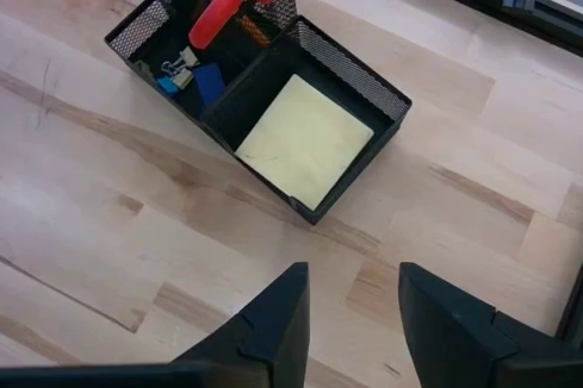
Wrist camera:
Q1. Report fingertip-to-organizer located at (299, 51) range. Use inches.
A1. The organizer located at (299, 51) is located 9.7 inches from the end effector's fingertips.

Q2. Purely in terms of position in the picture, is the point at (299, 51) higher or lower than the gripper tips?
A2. The point at (299, 51) is higher in the picture.

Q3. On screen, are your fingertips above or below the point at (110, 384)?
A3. In the camera image, the fingertips are above the point at (110, 384).

